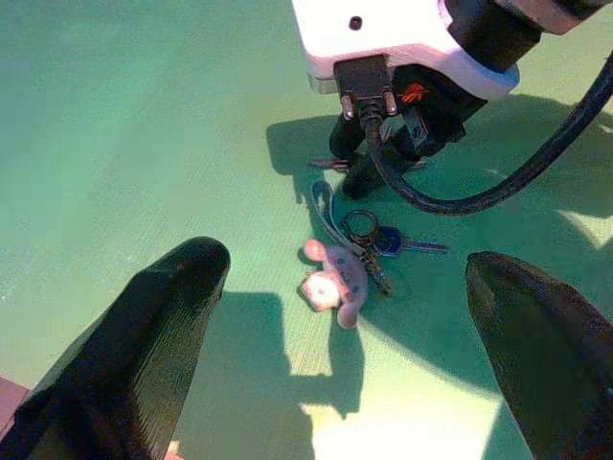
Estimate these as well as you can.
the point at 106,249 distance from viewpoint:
25.0 cm
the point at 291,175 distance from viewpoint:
26.5 cm
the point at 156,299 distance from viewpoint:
6.9 cm
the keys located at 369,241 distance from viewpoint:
23.5 cm
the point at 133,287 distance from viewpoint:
7.2 cm
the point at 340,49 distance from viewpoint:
14.0 cm
